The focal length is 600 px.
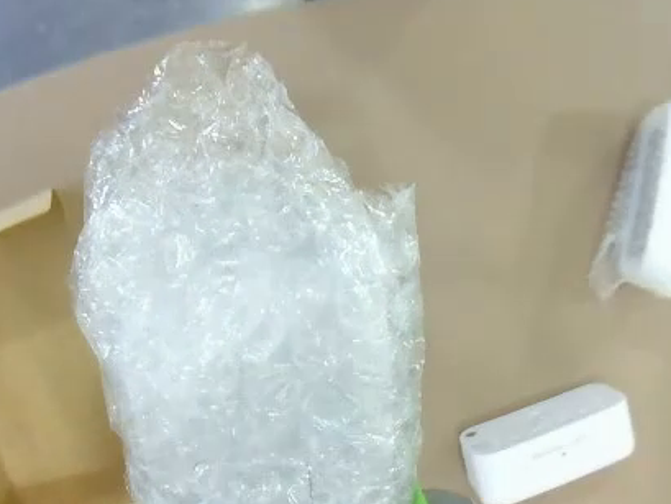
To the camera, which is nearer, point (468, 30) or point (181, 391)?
point (181, 391)

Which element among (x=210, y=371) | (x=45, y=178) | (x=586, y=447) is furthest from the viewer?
(x=45, y=178)

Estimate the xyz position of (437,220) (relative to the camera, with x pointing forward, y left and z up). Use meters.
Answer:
(0.472, -0.081, 0.025)

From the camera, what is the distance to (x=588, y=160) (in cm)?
47.4

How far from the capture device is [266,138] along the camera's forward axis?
9.3 centimetres

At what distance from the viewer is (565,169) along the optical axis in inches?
18.66

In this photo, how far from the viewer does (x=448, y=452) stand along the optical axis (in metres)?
0.484

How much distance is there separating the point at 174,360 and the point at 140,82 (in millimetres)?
418

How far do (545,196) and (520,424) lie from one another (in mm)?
186

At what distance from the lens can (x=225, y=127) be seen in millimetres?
93

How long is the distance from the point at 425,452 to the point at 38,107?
442mm

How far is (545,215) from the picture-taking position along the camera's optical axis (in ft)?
1.561

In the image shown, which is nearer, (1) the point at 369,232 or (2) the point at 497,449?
(1) the point at 369,232

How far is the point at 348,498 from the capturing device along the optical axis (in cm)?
9.7

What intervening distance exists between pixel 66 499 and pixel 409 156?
41.5 centimetres

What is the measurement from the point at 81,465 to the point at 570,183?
0.488 m

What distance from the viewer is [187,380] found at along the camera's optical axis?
0.092m

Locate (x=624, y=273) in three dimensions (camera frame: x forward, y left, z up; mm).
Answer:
(437, -230, -14)

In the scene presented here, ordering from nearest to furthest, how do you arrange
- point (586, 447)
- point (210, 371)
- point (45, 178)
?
point (210, 371) → point (586, 447) → point (45, 178)

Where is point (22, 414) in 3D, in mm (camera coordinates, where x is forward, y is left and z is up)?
(464, 277, -142)

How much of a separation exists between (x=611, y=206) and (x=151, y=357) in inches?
18.55

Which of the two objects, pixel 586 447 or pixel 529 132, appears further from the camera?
pixel 529 132

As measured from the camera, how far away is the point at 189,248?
3.57 inches
